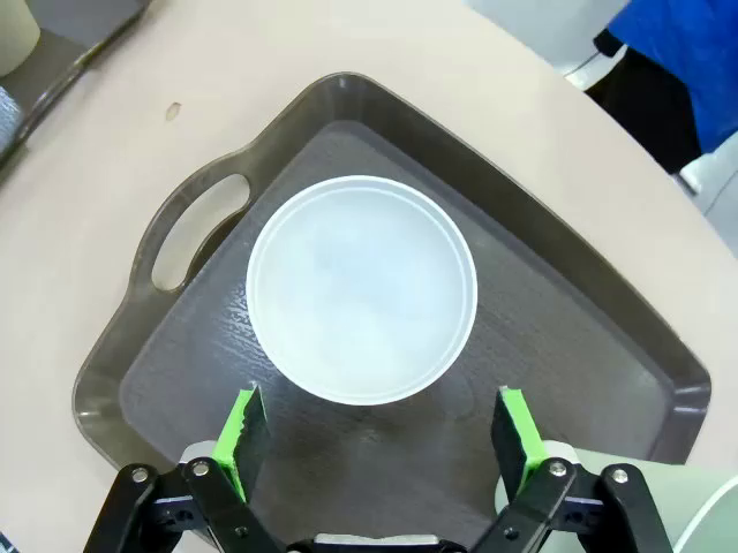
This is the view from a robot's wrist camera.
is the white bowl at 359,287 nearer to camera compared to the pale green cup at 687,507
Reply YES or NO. NO
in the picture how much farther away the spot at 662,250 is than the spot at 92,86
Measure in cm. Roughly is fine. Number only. 4
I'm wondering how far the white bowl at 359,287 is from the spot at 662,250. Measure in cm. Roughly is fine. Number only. 26
